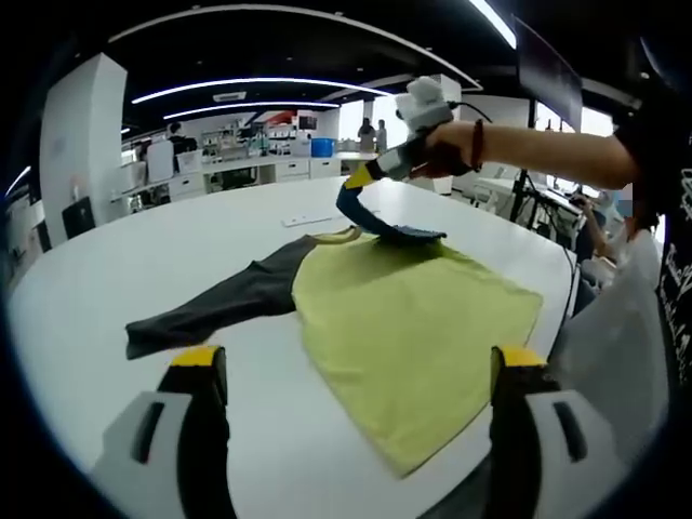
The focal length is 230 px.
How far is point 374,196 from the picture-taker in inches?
34.40

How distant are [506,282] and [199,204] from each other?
3.362 feet

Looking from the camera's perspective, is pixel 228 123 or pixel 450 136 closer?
pixel 450 136

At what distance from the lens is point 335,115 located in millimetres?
6193

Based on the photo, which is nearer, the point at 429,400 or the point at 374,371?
the point at 429,400

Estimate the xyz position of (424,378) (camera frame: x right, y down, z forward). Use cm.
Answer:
(7.2, 12.9, 20.9)

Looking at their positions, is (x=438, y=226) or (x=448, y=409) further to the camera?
(x=438, y=226)

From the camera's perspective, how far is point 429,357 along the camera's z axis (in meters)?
0.235

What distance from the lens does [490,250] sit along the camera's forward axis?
503 mm

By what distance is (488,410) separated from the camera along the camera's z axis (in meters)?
0.166

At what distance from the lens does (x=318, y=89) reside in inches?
203.26

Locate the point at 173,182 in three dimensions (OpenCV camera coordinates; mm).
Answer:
(-1768, -716, 1597)

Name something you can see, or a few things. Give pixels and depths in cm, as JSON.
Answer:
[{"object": "shirt", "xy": [416, 324], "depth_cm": 28.1}, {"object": "table", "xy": [162, 249], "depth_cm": 41.6}]

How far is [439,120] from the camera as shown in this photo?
248 millimetres

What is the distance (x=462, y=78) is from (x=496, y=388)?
561.2cm

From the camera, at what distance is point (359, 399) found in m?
0.189

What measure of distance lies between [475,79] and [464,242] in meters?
5.219

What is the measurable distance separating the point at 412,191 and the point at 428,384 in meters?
0.925
